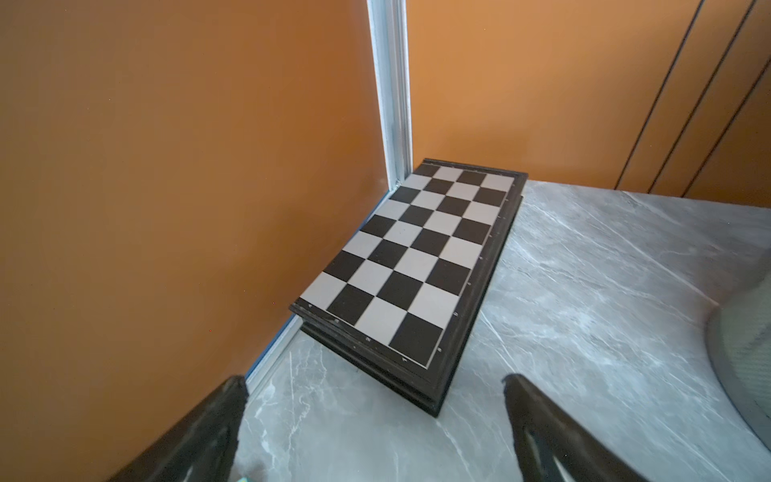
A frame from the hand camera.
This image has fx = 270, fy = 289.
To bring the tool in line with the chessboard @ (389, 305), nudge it right.
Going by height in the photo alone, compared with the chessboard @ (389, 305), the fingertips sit lower.
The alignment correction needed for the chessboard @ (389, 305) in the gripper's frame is 11 millimetres to the right and 81 millimetres down.
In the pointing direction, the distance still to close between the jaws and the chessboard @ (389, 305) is 137 millimetres.
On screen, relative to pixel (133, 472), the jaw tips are higher.
